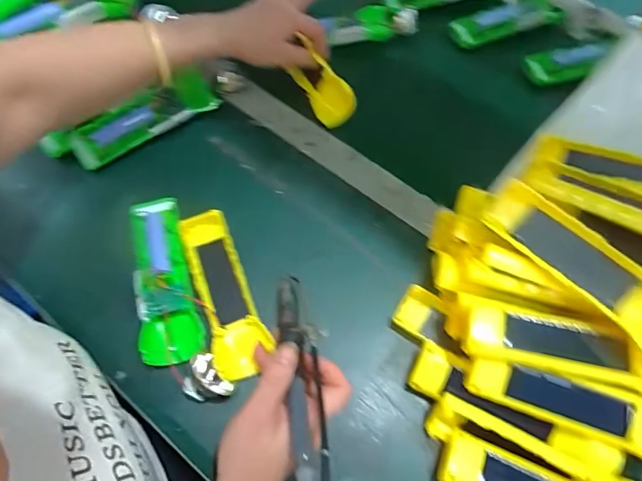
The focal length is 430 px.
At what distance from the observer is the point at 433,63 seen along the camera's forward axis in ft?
2.048

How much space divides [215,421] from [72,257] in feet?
0.721

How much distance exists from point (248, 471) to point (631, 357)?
286mm

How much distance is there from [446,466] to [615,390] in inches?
5.58

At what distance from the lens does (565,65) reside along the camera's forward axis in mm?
573

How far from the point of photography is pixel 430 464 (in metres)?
0.360

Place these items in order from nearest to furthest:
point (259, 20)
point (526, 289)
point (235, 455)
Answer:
1. point (235, 455)
2. point (526, 289)
3. point (259, 20)

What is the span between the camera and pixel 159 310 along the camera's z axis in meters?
0.382

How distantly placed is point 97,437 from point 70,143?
1.083 feet

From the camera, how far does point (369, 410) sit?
38.8cm

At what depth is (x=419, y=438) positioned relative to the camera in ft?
1.217

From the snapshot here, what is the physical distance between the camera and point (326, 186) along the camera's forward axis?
0.481m

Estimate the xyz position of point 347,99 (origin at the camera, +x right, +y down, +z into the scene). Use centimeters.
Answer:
(3.0, -16.0, 49.0)

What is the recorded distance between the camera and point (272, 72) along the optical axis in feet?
1.779

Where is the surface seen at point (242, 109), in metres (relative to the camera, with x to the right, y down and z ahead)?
(-0.096, -0.159, 0.526)

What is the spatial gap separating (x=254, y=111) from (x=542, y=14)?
438mm

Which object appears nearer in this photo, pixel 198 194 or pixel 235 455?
pixel 235 455

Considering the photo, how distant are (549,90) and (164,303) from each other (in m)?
0.551

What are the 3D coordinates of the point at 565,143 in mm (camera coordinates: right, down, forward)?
(239, -94, 422)

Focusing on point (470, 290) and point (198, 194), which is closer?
point (470, 290)

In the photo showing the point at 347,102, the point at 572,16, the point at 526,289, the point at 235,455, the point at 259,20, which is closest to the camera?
the point at 235,455

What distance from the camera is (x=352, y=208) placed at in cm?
47.0
